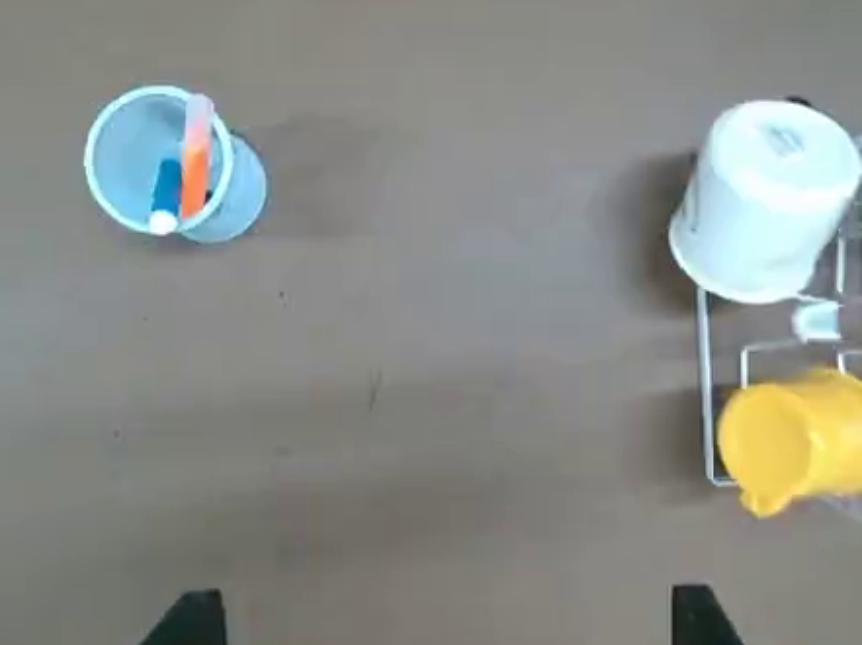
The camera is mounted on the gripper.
Is the orange-yellow mug at pixel x=804, y=434 on the gripper's right or left side?
Answer:
right
The white mug at pixel x=763, y=225: lateral and vertical shift needed to align the TCP, in metres?
Answer:
right by 0.155 m and up by 0.079 m
Tool tip moves 0.14 m along its heading. Still short of the orange-yellow mug at pixel x=804, y=434 afterwards? Write 1 for yes and 0 for no.
Answer:
1
Would a 0.6 m advance of the TCP along its approach vector fall short of the white mug at pixel x=763, y=225? Write 1 for yes and 0 for no.
Answer:
0
